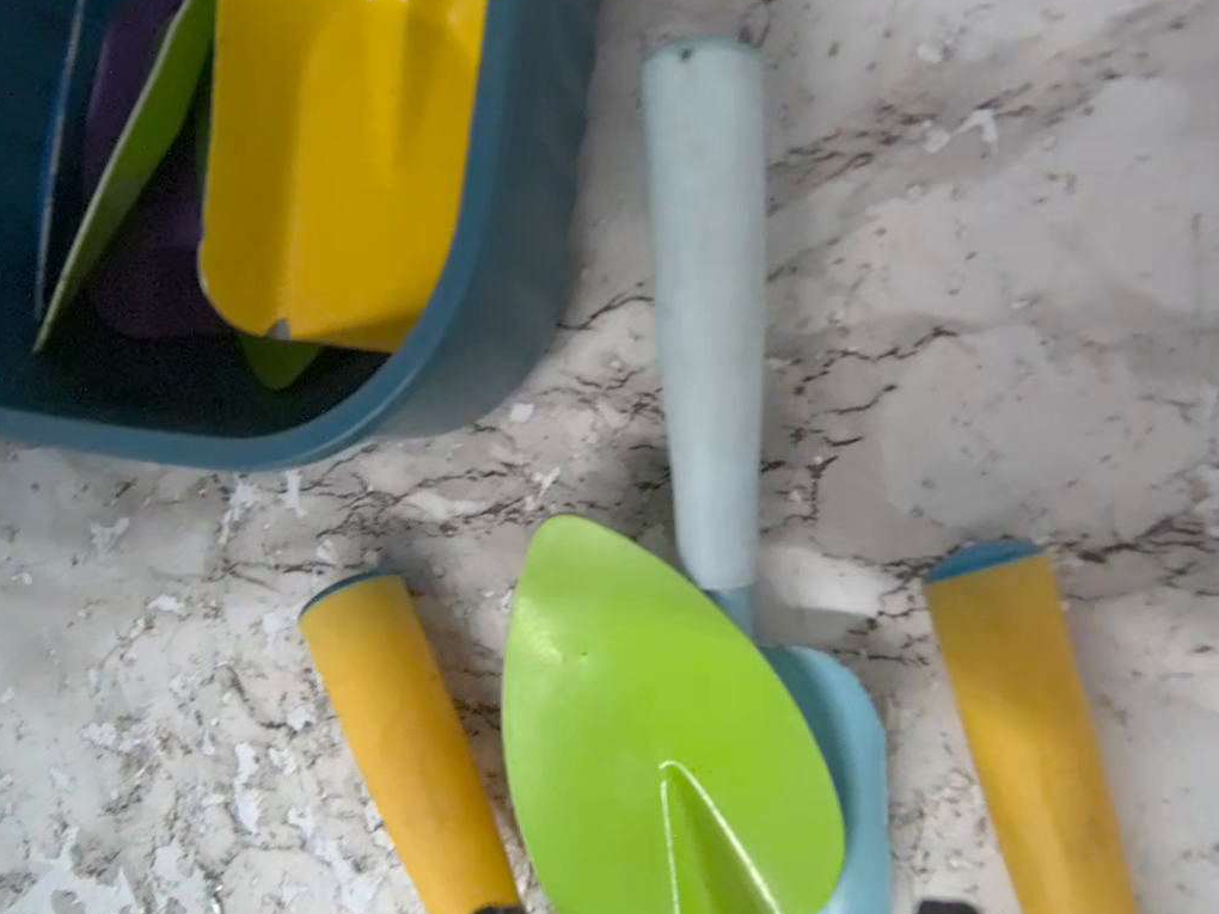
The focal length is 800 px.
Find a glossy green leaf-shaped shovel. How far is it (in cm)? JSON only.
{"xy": [673, 795], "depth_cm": 18.4}
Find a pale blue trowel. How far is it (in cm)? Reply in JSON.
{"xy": [705, 78], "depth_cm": 14.9}
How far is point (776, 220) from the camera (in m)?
0.19
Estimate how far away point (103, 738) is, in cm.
23.3
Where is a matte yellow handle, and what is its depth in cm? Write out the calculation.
Position in the image: (999, 625)
Endpoints: (1008, 868), (1118, 837)
Apparent span = √((1118 - 1008)² + (868 - 837)²) = 114 px
Actual span ≈ 2.1 cm
Depth = focal length × actual span / apparent span = 800 × 2.1 / 114 = 14.7 cm
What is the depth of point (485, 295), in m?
0.14
